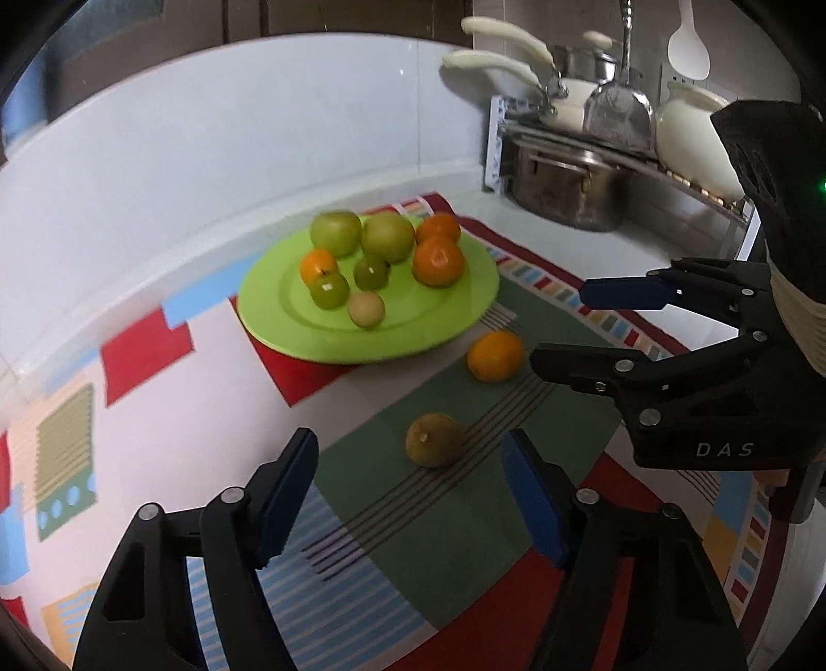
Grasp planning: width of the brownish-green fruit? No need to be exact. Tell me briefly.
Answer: 3 centimetres, roughly.
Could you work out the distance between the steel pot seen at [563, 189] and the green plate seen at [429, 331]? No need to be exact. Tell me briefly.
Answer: About 31 centimetres.
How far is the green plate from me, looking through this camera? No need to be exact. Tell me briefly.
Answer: 21 centimetres, roughly.
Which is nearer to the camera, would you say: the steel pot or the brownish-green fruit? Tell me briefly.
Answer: The brownish-green fruit, it seems.
